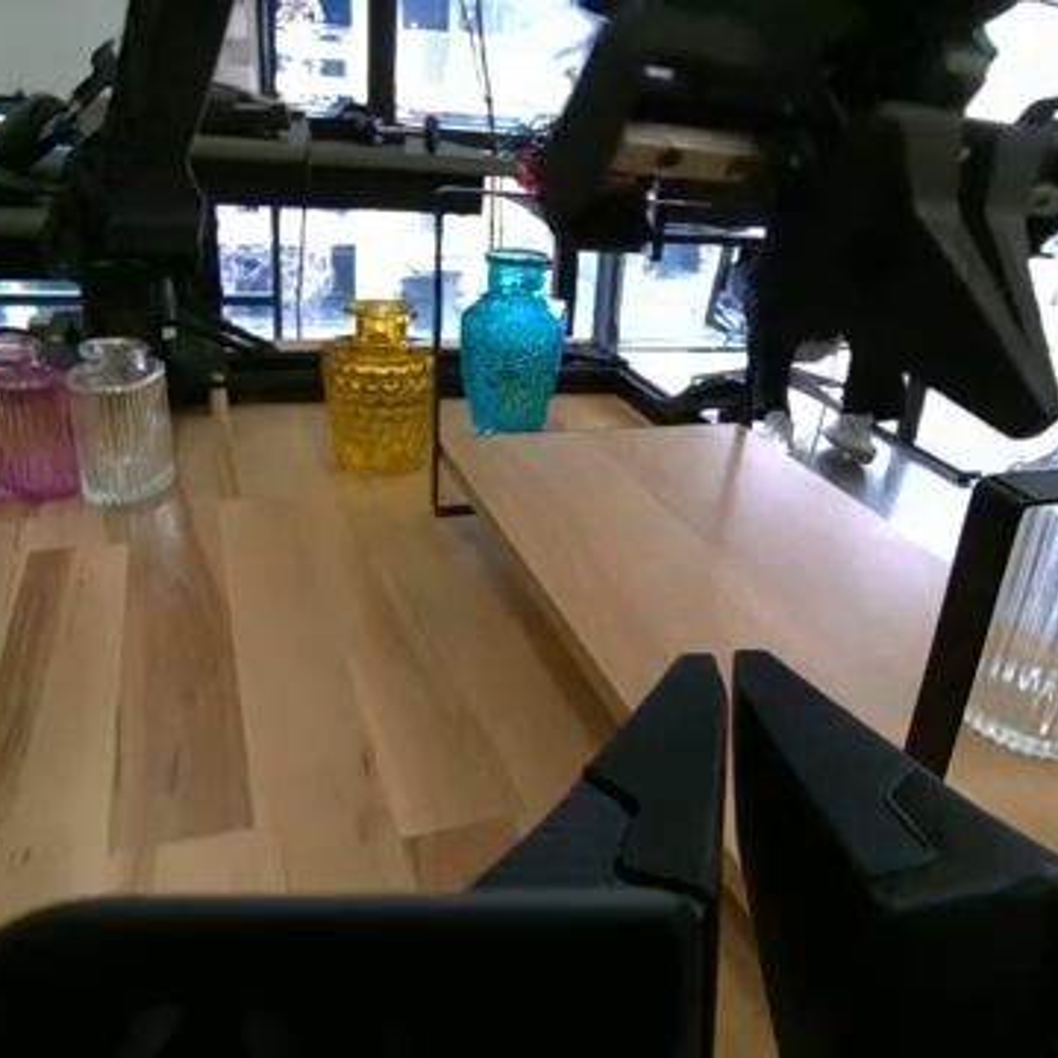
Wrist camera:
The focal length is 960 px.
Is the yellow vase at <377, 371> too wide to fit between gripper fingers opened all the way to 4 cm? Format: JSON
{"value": true}

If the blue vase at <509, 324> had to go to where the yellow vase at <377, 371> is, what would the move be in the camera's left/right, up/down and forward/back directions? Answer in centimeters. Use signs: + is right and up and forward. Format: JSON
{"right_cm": -7.6, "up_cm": -3.9, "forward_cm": -4.6}

